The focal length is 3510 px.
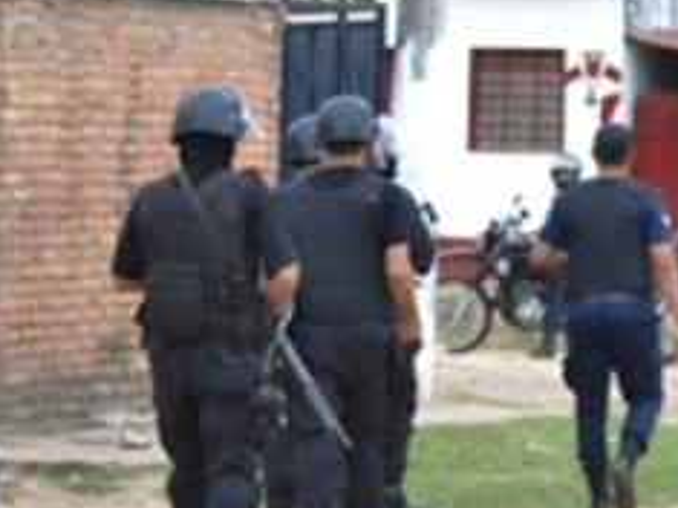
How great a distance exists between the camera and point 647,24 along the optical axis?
43.8 m

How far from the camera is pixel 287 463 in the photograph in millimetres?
14494

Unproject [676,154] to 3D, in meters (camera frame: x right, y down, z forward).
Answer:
(3.93, -1.16, 40.83)

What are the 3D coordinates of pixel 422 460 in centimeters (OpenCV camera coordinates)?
(46, 113, 1933)

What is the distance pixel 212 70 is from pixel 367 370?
24.8 feet

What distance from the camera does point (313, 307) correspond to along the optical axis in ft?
45.1

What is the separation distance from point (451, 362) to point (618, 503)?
10.9m

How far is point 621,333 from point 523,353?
536 inches

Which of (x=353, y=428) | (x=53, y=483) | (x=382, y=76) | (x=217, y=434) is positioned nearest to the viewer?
(x=217, y=434)

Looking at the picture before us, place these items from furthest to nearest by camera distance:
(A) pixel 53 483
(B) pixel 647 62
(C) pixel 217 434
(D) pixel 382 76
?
(B) pixel 647 62 → (D) pixel 382 76 → (A) pixel 53 483 → (C) pixel 217 434

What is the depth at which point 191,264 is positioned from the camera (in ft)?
38.6

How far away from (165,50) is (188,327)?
9.05 m

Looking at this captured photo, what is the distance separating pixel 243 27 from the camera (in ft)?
70.1

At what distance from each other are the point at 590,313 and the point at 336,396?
2788 millimetres

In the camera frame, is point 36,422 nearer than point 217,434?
No

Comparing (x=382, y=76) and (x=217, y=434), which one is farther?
(x=382, y=76)

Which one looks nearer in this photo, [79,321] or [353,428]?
[353,428]

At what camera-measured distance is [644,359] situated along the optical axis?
16344 millimetres

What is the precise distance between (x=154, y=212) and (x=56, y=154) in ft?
26.0

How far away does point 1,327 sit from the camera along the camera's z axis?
19.3 meters

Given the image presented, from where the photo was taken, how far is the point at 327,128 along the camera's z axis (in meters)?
13.7

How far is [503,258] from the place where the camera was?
99.9 ft

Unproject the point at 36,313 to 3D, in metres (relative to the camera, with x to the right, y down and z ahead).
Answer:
(-1.68, 0.33, 19.61)
